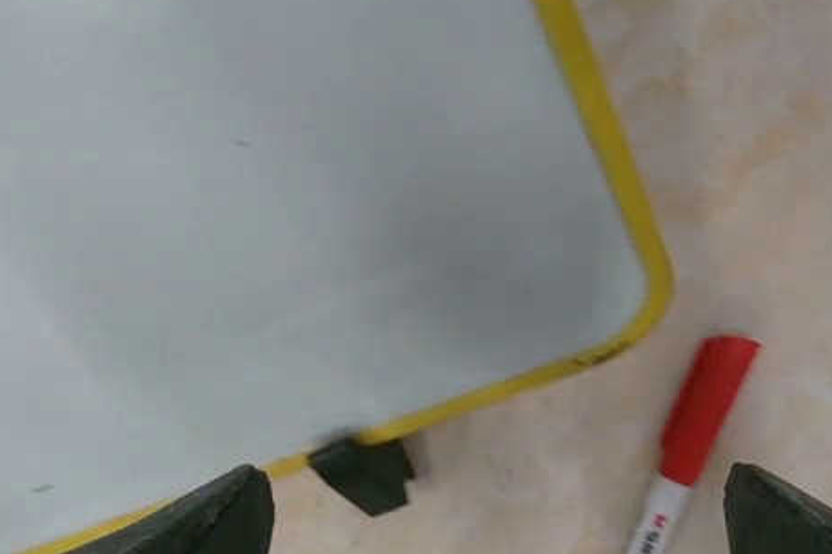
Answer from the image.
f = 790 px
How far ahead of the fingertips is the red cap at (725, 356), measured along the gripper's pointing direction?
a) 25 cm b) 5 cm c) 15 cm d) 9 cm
b
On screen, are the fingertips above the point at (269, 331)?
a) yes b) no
b
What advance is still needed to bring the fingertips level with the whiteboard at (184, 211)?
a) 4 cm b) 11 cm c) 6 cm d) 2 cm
a
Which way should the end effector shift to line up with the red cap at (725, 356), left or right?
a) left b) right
b
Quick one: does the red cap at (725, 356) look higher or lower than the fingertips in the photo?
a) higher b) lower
a
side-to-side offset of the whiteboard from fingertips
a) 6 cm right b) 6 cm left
b
